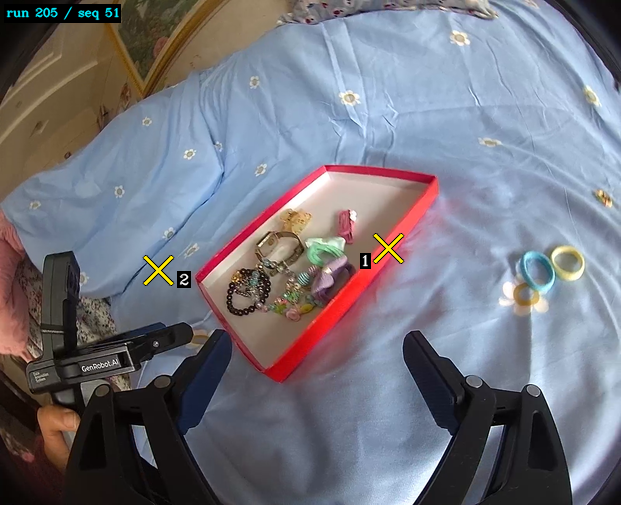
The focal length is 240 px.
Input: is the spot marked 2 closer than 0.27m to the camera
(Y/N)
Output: N
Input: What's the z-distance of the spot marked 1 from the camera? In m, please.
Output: ~0.217m
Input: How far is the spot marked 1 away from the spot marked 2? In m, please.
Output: ~0.549m
